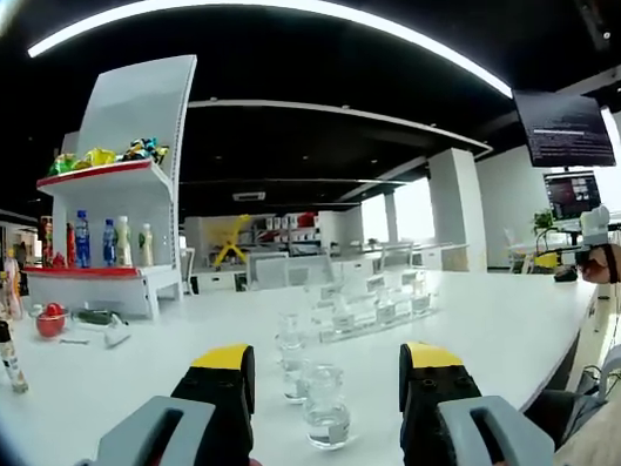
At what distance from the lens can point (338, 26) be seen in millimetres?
1759

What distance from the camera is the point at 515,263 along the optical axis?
2.002m

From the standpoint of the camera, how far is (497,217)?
4.334 metres

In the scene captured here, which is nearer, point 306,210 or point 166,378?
point 166,378

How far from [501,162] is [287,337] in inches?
229.77

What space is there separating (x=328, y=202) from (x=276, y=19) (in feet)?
15.701

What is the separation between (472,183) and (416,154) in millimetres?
1327

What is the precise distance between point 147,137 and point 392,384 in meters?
1.342

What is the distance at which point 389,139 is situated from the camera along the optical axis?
13.139 feet

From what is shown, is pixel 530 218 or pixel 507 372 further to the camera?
pixel 530 218

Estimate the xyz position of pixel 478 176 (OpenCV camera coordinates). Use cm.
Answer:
(390.5, -130.1, 474.4)

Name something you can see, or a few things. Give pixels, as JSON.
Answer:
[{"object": "worktop", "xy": [119, 375]}, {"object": "small clear bottle", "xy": [326, 405]}]

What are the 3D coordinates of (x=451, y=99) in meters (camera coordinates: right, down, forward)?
(2.024, -1.945, 2.806)

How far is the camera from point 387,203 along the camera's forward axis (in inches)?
241.98

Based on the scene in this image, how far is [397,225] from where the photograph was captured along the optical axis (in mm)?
5933

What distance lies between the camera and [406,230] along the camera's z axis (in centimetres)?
586.0

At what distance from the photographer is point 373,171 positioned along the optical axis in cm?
553.6

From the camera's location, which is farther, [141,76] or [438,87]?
[438,87]
